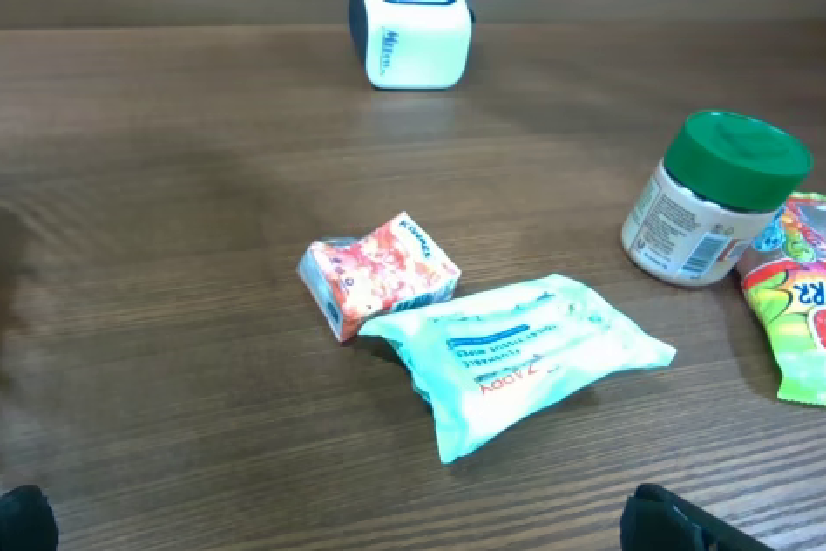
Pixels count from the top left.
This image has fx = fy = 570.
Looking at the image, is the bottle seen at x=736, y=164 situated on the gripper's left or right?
right
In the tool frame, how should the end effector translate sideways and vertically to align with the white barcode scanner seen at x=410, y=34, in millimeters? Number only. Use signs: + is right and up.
(53, 76)
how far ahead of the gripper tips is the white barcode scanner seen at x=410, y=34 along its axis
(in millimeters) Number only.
439
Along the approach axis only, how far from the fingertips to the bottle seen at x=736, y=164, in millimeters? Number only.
222
